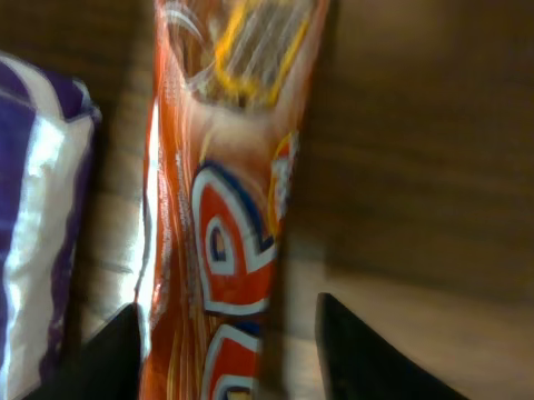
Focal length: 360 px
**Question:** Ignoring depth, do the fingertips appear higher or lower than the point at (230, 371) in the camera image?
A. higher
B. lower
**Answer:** A. higher

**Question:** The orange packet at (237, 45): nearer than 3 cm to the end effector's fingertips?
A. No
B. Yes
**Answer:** A. No

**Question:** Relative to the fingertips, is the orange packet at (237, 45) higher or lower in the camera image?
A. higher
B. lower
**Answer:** A. higher

